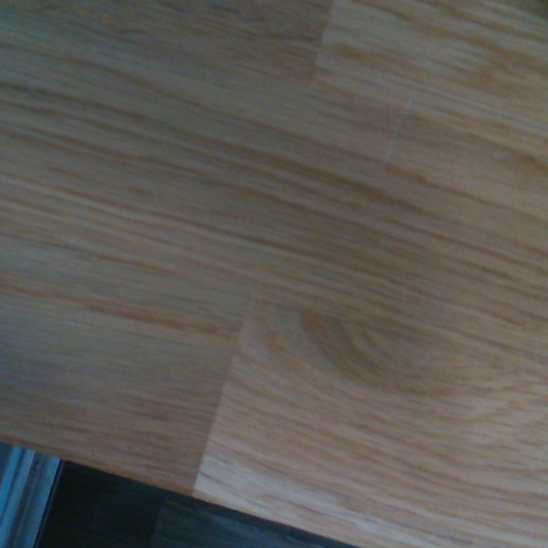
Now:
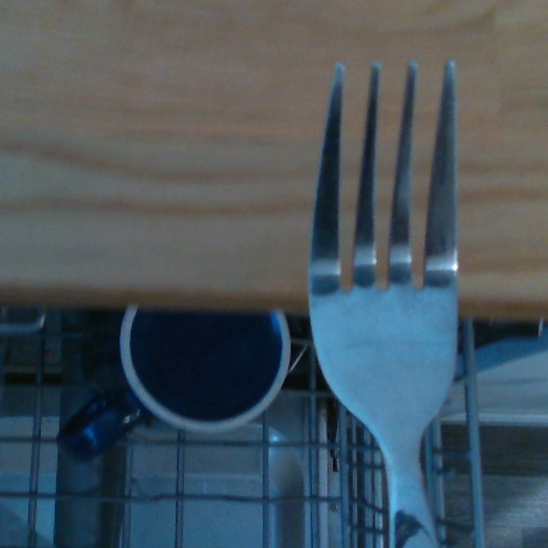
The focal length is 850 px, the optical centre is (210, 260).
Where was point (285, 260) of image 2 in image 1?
out of view
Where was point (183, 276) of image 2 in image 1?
out of view
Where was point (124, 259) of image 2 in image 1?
out of view
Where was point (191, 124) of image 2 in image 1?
out of view
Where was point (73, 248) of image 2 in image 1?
out of view
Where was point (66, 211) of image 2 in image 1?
out of view
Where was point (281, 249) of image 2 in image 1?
out of view
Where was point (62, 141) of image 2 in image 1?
out of view
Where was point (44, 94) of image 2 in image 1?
out of view
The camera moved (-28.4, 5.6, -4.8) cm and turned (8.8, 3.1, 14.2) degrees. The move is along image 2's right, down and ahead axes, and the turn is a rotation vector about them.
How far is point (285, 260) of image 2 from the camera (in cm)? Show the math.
In image 1: out of view, so can't triangulate
Depth: about 23.7 cm
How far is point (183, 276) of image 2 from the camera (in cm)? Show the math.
In image 1: out of view, so can't triangulate
Depth: about 23.6 cm
